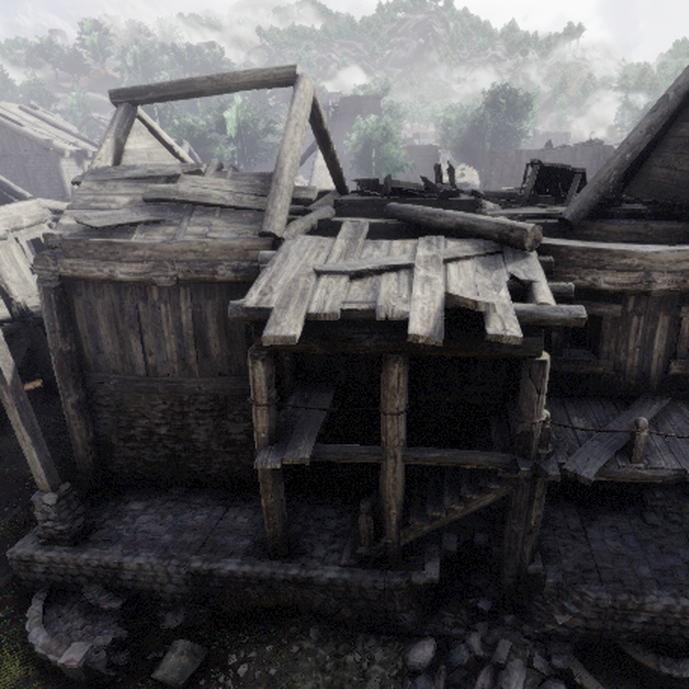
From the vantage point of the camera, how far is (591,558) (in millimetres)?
8651

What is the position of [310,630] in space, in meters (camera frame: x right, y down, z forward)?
(-0.67, 5.76, 9.24)

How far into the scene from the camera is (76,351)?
1131 centimetres

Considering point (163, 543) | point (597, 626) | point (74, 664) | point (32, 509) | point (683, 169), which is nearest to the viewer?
point (597, 626)

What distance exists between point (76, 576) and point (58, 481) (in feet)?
6.64

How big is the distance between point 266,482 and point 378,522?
2.58m

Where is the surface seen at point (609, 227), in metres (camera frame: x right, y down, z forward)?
(6.05, -2.62, 10.74)

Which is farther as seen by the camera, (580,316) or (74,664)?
(74,664)

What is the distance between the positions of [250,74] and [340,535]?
11034 millimetres

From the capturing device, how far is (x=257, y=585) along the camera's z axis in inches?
365

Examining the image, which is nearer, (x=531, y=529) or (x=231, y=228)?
(x=531, y=529)

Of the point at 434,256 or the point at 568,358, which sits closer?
the point at 434,256

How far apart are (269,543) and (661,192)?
13166mm

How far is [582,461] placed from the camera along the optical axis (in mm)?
7590

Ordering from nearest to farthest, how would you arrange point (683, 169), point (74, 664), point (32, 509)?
point (74, 664) → point (683, 169) → point (32, 509)

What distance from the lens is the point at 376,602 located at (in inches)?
345

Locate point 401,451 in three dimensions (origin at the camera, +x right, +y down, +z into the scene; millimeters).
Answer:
(1010, 1875, 8194)

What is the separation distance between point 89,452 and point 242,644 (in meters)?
5.85

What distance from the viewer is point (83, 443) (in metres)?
11.8

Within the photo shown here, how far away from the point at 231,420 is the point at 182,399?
3.88 ft

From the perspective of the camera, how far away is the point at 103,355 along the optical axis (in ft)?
37.0

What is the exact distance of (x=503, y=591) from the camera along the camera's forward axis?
348 inches

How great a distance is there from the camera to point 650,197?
43.5 feet
